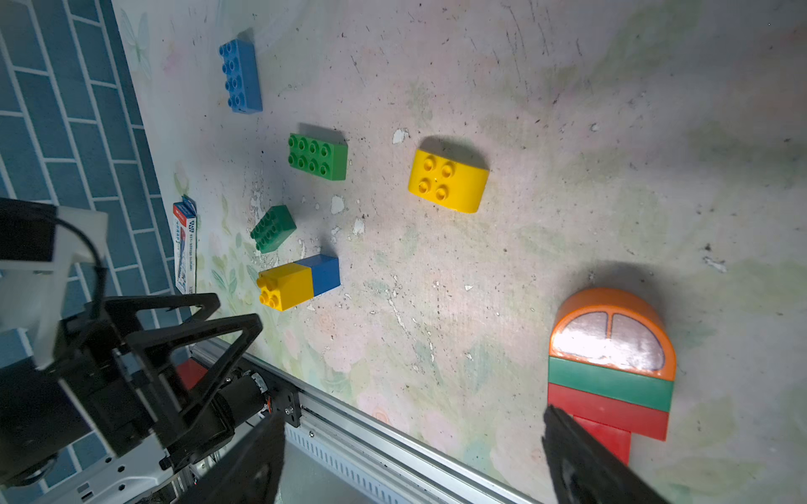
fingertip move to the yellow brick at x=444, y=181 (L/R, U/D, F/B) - 2.6 cm right, 4.2 cm up and 15.5 cm forward
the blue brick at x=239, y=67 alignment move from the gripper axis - 18.9 cm left and 12.6 cm up
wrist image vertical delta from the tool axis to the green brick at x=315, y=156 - 4.8 cm up
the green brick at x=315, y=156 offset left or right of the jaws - 9.3 cm left
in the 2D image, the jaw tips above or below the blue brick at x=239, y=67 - below
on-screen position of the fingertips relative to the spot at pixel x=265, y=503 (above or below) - above
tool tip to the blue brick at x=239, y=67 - 38.1 cm
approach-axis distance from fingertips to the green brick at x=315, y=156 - 23.0 cm
